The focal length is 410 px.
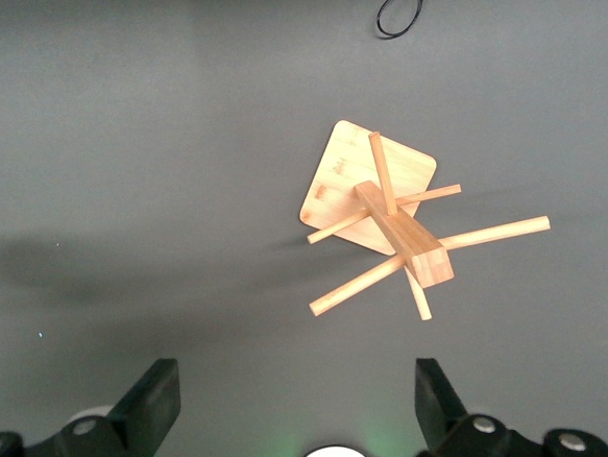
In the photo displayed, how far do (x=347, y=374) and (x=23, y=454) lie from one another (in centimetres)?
63.2

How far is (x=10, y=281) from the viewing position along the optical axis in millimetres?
642

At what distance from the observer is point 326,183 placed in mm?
599

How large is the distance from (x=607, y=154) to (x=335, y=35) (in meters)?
0.449

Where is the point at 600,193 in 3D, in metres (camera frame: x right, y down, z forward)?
(0.463, -0.055, 0.612)

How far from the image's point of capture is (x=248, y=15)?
54.9 cm

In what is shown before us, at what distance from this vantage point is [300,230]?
0.624 meters

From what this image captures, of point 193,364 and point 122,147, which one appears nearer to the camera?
point 122,147

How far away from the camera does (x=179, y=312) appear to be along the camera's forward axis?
65.7cm

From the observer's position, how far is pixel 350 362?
681 millimetres

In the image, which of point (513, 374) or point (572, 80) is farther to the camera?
point (513, 374)

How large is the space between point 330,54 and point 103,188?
1.259 feet

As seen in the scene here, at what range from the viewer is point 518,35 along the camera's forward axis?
557 mm

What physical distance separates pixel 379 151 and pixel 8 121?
1.785ft

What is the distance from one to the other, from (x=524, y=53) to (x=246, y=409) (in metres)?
0.714

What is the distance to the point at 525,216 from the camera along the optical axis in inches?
24.45

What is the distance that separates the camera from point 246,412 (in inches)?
27.73

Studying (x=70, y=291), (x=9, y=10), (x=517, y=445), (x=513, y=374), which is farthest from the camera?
(x=513, y=374)

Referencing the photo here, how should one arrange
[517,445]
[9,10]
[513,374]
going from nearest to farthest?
1. [517,445]
2. [9,10]
3. [513,374]

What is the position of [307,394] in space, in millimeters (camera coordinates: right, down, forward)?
(6, 288, 696)

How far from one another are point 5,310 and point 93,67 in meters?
0.411

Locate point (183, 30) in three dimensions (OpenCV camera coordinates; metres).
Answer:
(-0.165, -0.270, 0.554)
